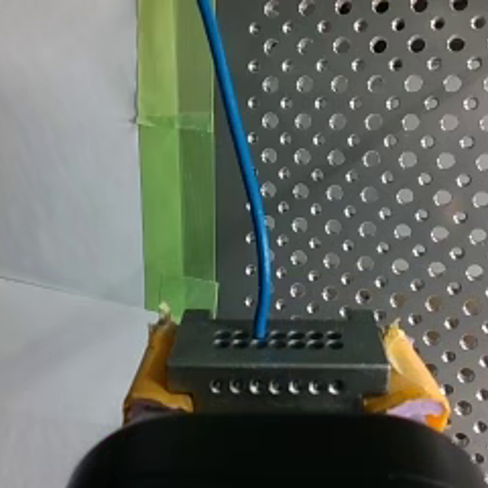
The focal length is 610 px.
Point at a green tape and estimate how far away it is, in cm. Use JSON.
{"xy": [175, 62], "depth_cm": 36.5}
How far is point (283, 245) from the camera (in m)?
0.37
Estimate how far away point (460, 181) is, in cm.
33.4
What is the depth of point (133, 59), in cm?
37.3
